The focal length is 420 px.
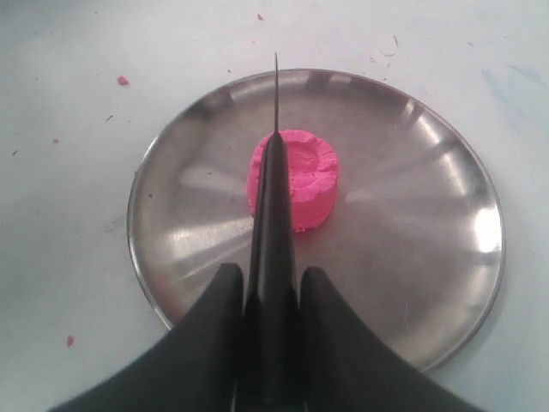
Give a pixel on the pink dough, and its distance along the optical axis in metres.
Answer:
(304, 176), 0.282 metres

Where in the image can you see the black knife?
(274,164)

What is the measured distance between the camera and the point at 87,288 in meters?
0.285

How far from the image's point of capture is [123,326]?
271 mm

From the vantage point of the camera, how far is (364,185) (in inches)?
12.39

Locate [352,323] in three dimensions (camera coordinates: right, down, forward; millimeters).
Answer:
(16, 27, 84)

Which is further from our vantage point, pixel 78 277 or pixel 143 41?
pixel 143 41

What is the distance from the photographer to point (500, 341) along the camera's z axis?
25.9 centimetres

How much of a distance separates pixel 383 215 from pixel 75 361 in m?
0.220

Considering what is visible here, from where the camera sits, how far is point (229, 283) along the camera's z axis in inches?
3.77

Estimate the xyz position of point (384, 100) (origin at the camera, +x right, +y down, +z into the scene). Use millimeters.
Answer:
(93, -73, 354)

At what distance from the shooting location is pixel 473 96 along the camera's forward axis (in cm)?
37.0

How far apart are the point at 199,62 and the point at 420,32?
0.218m

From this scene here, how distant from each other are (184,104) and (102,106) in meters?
0.073

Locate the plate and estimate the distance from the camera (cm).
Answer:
[446,154], 32.5 cm

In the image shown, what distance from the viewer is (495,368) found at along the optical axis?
25.1 cm

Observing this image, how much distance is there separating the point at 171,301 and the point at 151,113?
17.5 cm

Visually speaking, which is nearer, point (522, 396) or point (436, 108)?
point (522, 396)

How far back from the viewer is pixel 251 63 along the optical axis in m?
0.401

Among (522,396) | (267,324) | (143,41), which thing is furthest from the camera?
(143,41)
